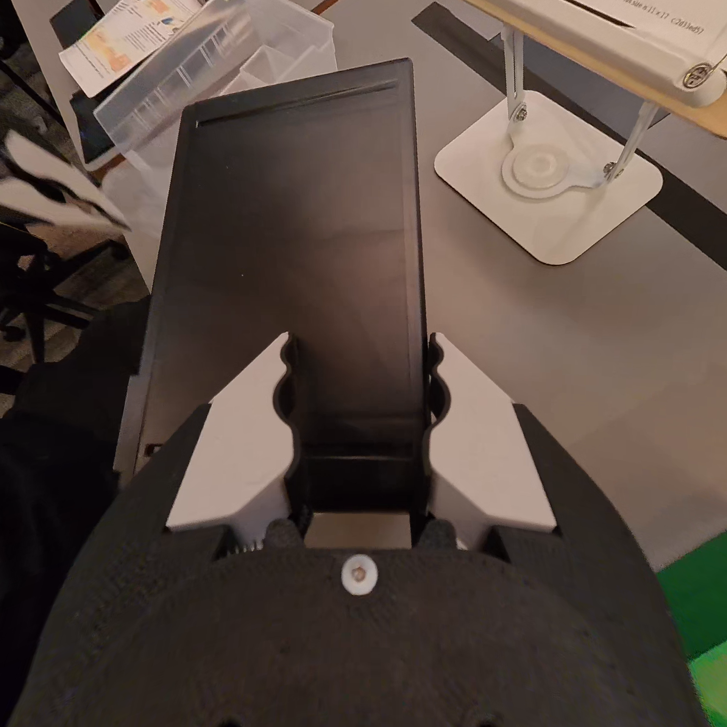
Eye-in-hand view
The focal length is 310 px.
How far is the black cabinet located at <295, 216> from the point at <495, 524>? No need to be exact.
17 centimetres
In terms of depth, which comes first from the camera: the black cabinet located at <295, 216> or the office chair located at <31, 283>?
The black cabinet
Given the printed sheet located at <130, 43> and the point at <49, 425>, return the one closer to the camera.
The point at <49, 425>
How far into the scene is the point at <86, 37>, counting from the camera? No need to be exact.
58 centimetres
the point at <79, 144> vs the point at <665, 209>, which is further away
The point at <79, 144>
